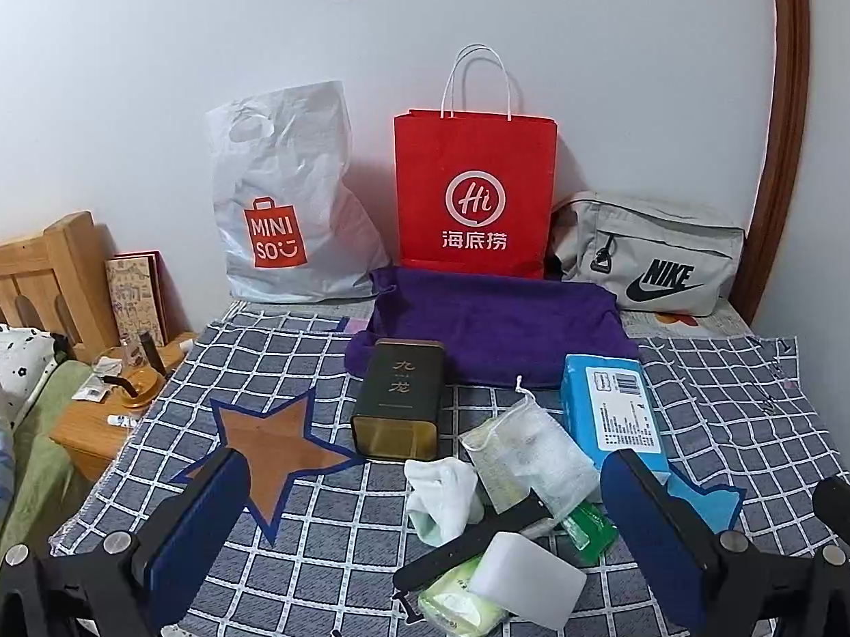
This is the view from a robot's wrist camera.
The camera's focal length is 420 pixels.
**How far does the blue tissue pack @ (618, 409) lie from the point of view of this shot? A rough figure will do. Reply in plain English.**
Close to 37cm.

**What's the actual width across the dark tin @ (398, 401)? A rough figure will do. Reply in plain English.**
About 8cm, judging by the image.

**From where this photo was taken, how far away is the purple towel @ (491, 326)? A rough figure will do. Reply in plain English.**
Roughly 58cm.

**Which of the brown star @ (275, 449) and the Miniso plastic bag @ (285, 214) is the camera farther from? Reply in plain English.**
I think the Miniso plastic bag.

**The checked cloth @ (311, 568) from the white sock @ (442, 497), distance? A rough figure will do. Reply in plain English.**
It comes to 13cm.

**Tell me the distance from the viewpoint to the white sponge block @ (527, 588). A rough figure will do. Reply in plain English.**
Roughly 24cm.

